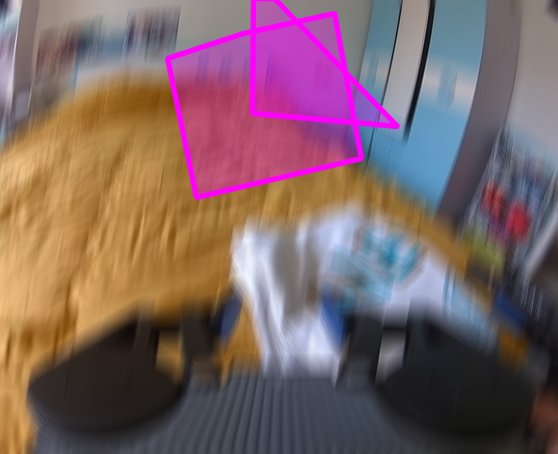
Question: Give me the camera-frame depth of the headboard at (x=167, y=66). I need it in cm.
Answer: 146.2 cm

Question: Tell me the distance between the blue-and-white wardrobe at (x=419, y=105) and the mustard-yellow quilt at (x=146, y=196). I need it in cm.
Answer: 168.2 cm

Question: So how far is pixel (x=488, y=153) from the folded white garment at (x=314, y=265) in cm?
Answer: 178.4 cm

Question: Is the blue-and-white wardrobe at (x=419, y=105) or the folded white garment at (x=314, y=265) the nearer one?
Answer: the folded white garment

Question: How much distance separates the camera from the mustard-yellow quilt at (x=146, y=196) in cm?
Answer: 42.9 cm

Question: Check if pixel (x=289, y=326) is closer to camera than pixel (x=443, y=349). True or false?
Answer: false

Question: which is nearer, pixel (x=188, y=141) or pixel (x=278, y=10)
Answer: pixel (x=188, y=141)

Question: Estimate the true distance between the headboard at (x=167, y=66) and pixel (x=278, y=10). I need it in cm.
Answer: 94.6 cm

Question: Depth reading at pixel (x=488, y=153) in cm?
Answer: 127.7 cm

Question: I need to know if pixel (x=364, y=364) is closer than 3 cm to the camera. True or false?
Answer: false

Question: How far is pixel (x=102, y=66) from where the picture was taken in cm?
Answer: 126.2 cm

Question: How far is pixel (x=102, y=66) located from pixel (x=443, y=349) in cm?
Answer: 218.9 cm

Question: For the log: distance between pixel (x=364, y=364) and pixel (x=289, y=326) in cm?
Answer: 15.7 cm

